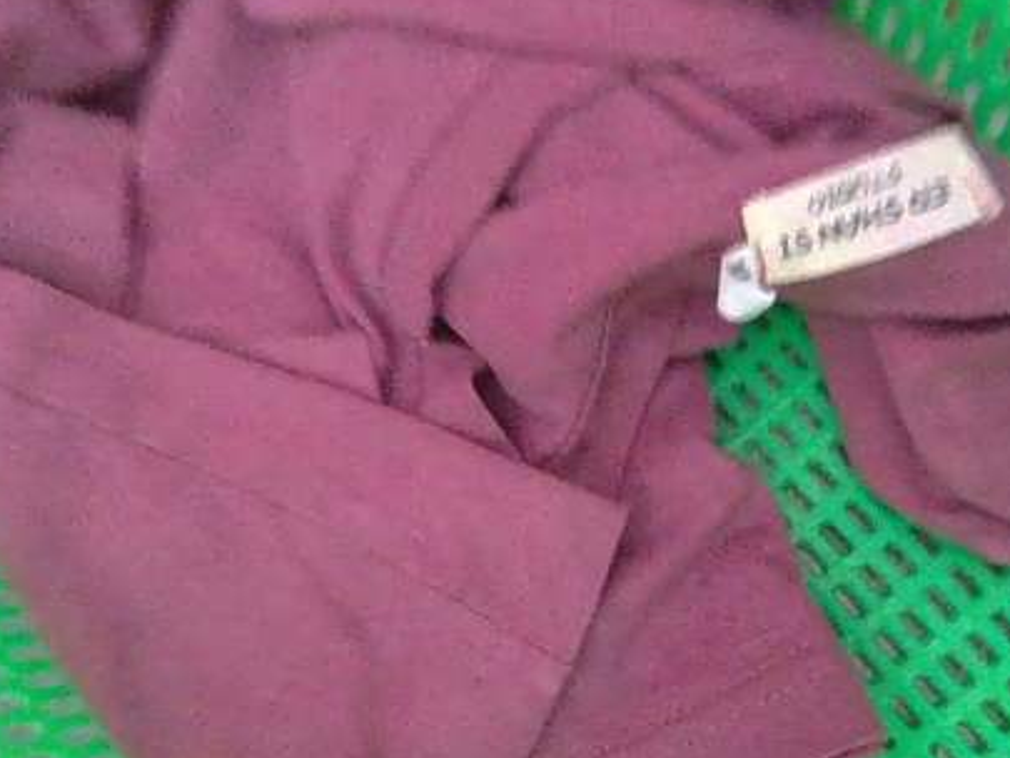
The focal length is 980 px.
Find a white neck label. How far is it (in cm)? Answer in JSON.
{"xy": [869, 205], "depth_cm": 16.3}
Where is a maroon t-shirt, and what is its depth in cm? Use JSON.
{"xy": [397, 427], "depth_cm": 19.3}
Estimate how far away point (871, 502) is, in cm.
20.1
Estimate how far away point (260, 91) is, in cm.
20.2
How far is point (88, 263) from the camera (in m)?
0.206
